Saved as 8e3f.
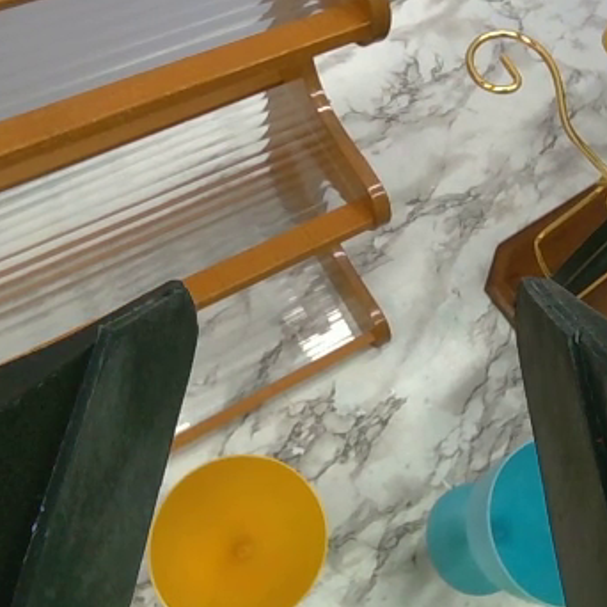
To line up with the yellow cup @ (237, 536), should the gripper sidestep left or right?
left
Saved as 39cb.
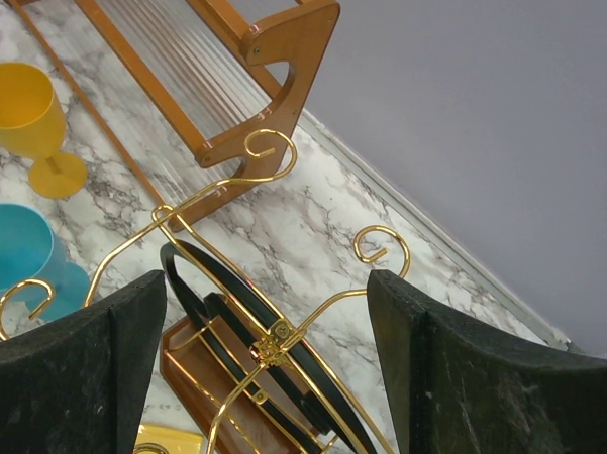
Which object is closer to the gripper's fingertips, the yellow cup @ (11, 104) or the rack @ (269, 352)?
the rack
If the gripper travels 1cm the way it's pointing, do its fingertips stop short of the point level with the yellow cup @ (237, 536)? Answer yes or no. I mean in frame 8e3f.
yes
